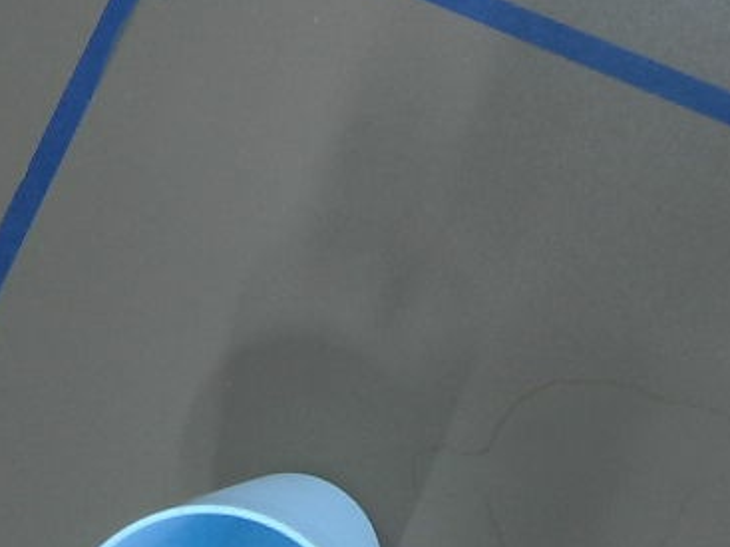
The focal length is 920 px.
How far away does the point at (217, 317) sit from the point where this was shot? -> 12.0 inches
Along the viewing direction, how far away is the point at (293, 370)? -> 11.8 inches
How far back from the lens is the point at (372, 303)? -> 11.7 inches
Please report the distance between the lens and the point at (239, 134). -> 11.9 inches
